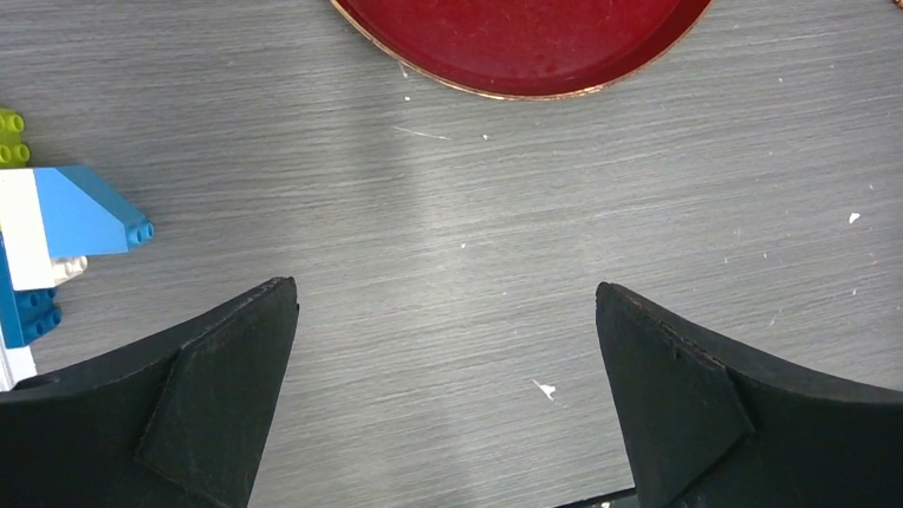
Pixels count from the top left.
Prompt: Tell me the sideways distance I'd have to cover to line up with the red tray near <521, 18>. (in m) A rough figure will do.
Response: Right: 0.05 m.

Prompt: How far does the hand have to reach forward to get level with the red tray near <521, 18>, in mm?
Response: ~226 mm.

